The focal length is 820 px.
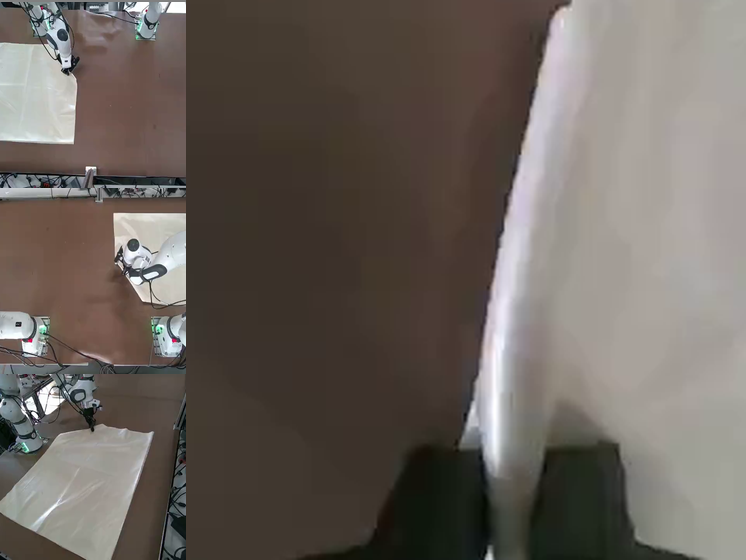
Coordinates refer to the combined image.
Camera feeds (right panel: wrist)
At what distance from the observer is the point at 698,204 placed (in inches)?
6.36

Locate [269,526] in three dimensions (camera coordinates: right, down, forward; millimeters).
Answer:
(-39, 50, 175)

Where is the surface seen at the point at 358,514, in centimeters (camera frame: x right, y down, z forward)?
(-2.1, 4.8, 17.5)

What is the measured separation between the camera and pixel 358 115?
15.4 centimetres

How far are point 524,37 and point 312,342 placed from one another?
7.2 cm

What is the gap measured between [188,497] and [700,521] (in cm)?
10.5

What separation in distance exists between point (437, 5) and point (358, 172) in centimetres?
3.4

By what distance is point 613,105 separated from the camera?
15.7 cm

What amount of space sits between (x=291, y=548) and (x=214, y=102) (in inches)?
3.57

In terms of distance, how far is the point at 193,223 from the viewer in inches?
6.33

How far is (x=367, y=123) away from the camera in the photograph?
6.09 inches

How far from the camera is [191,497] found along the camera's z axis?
17.4cm

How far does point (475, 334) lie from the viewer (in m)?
0.166

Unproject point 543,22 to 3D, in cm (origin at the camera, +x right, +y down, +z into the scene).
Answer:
(1.5, -4.9, 15.2)

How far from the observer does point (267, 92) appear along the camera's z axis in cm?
15.4

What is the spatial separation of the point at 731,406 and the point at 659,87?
68 mm

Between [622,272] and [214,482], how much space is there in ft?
0.300

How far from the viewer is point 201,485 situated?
0.174 m
